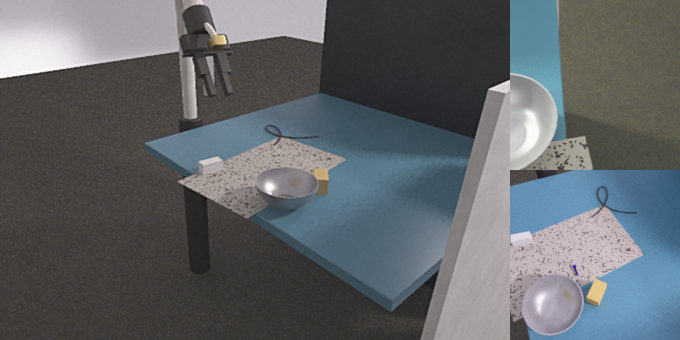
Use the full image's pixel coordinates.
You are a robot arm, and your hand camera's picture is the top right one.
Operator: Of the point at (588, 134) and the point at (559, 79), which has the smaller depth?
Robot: The point at (559, 79), I think.
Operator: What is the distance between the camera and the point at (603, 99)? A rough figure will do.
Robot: Roughly 125 centimetres.
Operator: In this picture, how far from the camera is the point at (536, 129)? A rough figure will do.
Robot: 37 centimetres from the camera.
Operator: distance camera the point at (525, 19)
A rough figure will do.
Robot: Depth: 53 centimetres.
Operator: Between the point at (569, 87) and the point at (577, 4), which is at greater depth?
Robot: The point at (577, 4) is more distant.
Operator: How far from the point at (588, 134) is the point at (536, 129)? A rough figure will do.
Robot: Close to 77 centimetres.
